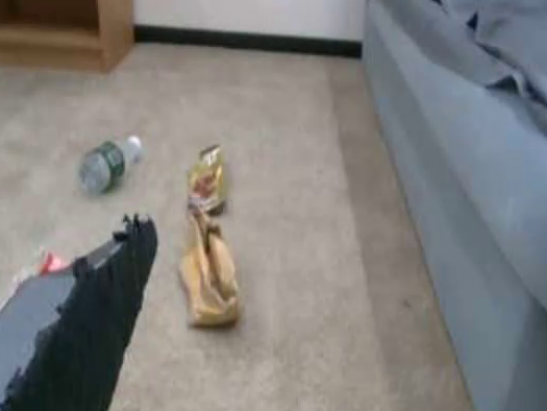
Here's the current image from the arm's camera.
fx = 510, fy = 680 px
Give an estimate of the distance between the surface at <30, 58> and the surface at <282, 54>. Measure in m. Format: JSON
Answer: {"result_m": 0.81}
From the surface at <124, 186>, how far is the surface at <172, 62> in m? Format: JSON
Answer: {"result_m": 0.75}
What's the distance from my viewpoint to the surface at <124, 186> in m? Format: JSON
Answer: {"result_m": 1.07}
Which object, the surface at <529, 358> or the surface at <60, 82>, has more distance to the camera? Format: JSON
Answer: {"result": "surface at <60, 82>"}
The surface at <282, 54> and the surface at <463, 343>: which of them is farther from the lens? Format: JSON
Answer: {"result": "surface at <282, 54>"}
